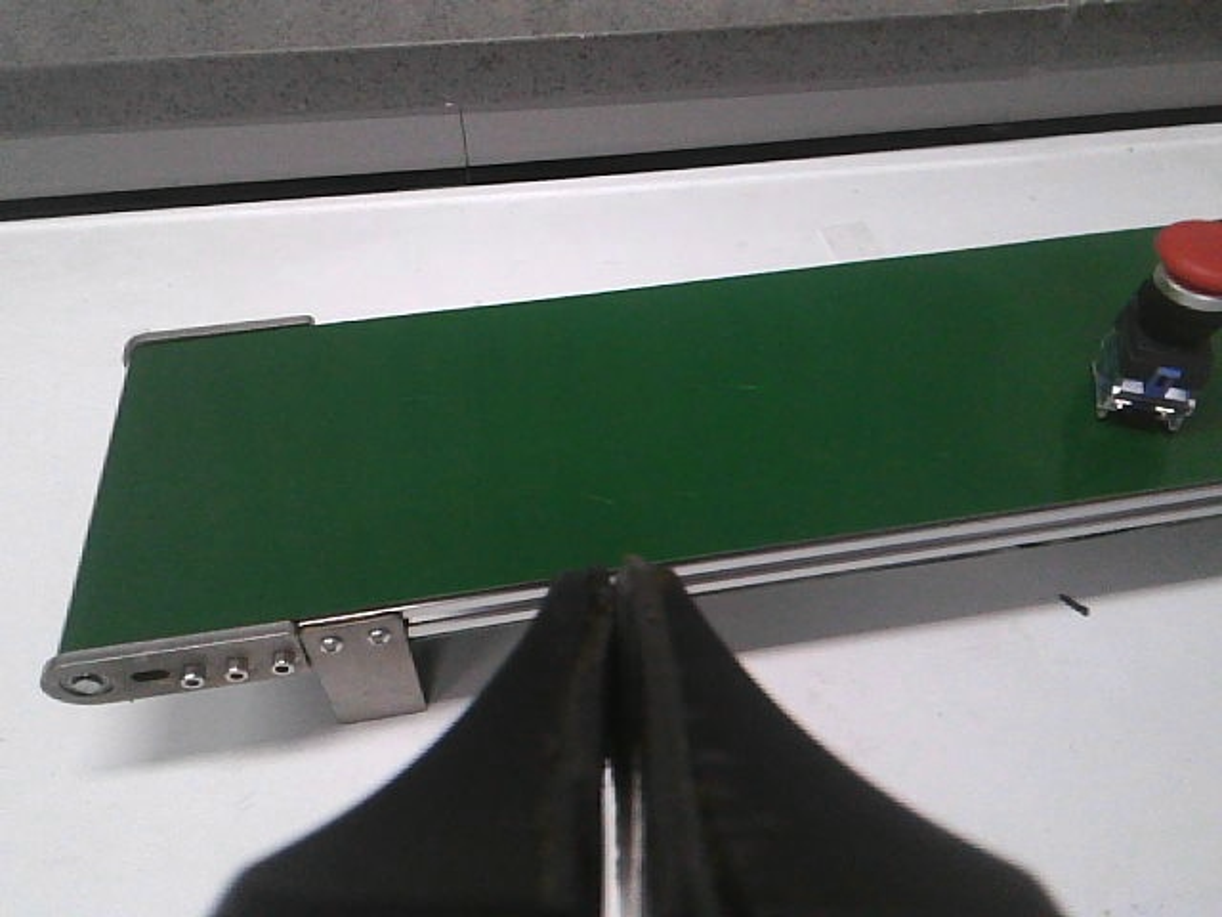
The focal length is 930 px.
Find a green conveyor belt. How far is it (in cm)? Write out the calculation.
Location: (302, 472)
Endpoints: (97, 499), (1087, 364)
Apparent size = √((1087 - 97)² + (499 - 364)²) = 999 px
True size ≈ 39.7 cm
Distance from the camera = focal length · true size / apparent size = 930 · 39.7 / 999 = 37.0 cm
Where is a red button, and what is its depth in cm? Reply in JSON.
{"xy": [1190, 247], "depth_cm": 34.6}
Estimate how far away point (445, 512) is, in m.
0.344
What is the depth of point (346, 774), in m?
0.350
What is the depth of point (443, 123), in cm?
58.1
